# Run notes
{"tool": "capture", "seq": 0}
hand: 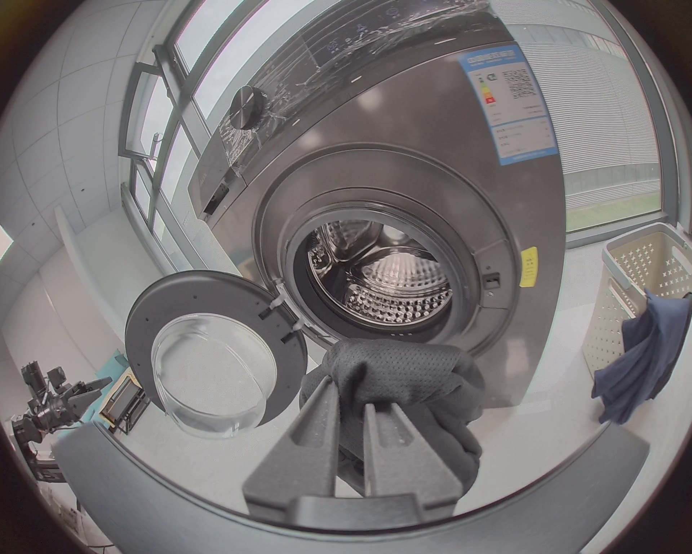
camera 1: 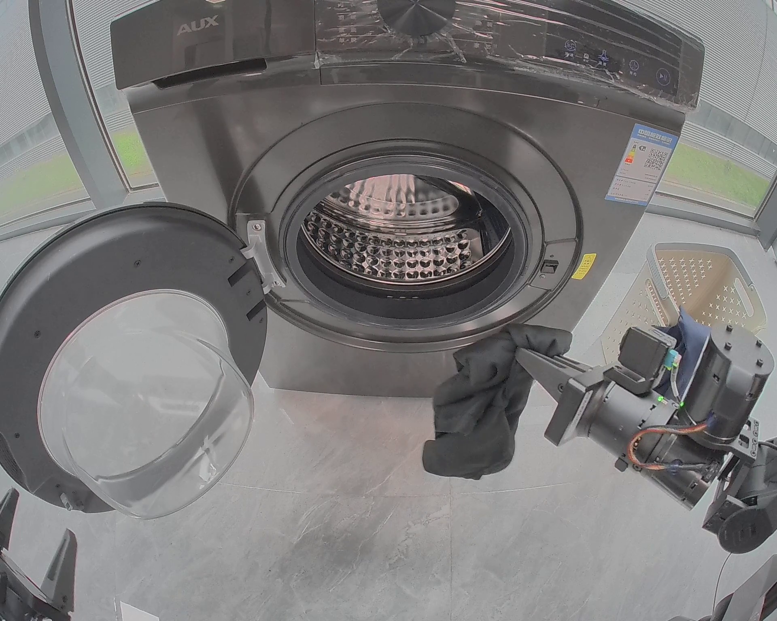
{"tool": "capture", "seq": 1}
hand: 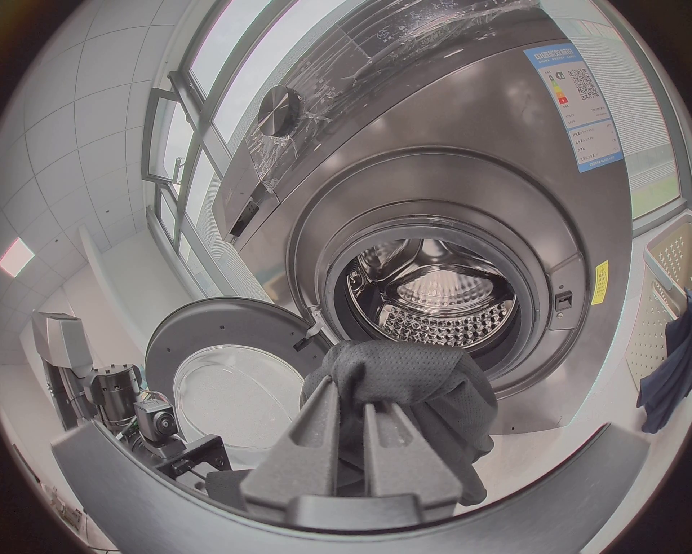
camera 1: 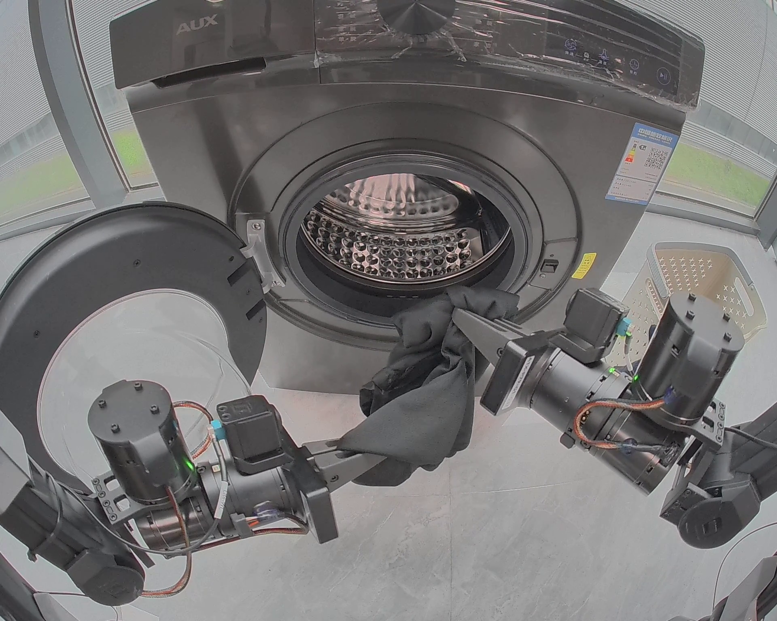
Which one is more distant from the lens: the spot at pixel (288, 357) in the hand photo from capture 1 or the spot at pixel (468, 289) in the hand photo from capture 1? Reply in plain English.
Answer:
The spot at pixel (468, 289) in the hand photo from capture 1 is further.
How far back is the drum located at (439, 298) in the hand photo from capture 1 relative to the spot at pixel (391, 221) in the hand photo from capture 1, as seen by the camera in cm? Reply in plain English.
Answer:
Approximately 32.6 cm.
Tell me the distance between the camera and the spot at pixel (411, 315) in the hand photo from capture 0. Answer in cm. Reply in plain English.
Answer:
Looks like 43.7 cm.
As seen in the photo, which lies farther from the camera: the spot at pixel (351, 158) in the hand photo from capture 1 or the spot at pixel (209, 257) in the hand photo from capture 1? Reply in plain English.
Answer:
The spot at pixel (209, 257) in the hand photo from capture 1, by depth.
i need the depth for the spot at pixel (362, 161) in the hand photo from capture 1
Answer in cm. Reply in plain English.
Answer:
Approximately 16.8 cm.
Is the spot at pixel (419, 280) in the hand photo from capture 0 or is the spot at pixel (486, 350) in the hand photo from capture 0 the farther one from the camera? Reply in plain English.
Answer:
The spot at pixel (419, 280) in the hand photo from capture 0, I'd say.
